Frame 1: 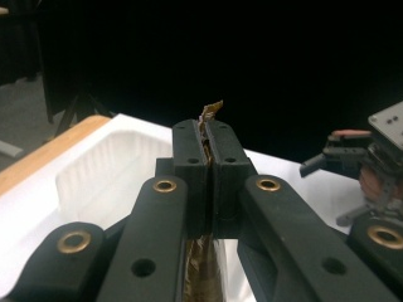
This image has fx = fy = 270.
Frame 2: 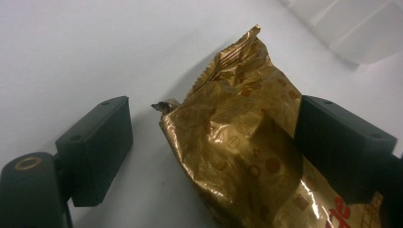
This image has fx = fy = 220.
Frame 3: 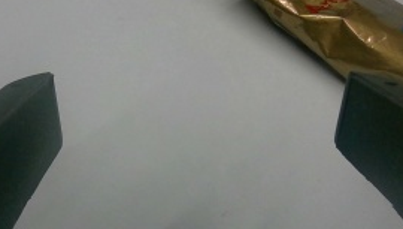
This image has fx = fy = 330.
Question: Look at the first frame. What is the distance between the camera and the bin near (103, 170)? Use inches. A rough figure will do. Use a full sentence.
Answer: The bin near (103, 170) lies at roughly 14in from the camera.

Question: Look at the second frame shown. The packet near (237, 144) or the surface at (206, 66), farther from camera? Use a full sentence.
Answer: Ranking the packet near (237, 144) and the surface at (206, 66) by depth, the farther comes out as the surface at (206, 66).

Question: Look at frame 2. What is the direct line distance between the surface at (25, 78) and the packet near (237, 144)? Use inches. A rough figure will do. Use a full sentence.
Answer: The estimated distance from the packet near (237, 144) to the surface at (25, 78) is 4in.

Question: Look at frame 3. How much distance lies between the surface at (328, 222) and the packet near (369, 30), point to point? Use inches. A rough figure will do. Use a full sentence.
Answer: The distance from the surface at (328, 222) to the packet near (369, 30) is 5in.

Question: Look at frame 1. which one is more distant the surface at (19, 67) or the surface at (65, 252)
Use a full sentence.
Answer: Between the surface at (19, 67) and the surface at (65, 252), the greater distance from the camera belongs to the surface at (19, 67).

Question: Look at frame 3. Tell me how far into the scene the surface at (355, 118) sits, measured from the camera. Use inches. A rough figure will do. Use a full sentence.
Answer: Judging by eye, the surface at (355, 118) is 4in from the camera.

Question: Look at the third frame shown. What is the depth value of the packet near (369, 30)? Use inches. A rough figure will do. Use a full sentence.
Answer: The packet near (369, 30) appears at a camera distance of 8in.

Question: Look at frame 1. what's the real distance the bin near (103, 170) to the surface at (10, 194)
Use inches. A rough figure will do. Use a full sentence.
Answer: The bin near (103, 170) and the surface at (10, 194) sit about 6in from each other.

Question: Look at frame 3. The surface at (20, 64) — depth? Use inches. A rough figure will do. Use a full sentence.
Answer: From where the picture was taken, the surface at (20, 64) is about 7in away.

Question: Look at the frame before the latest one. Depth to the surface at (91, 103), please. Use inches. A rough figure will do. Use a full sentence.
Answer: The depth of the surface at (91, 103) is 4in.

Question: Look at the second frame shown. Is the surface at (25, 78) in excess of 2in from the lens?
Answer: yes

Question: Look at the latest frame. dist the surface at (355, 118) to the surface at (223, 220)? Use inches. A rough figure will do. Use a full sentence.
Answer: The surface at (355, 118) and the surface at (223, 220) are 3in apart.

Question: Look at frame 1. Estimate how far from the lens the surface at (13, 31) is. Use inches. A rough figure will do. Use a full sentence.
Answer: Measured from the camera, the surface at (13, 31) is 81in away.

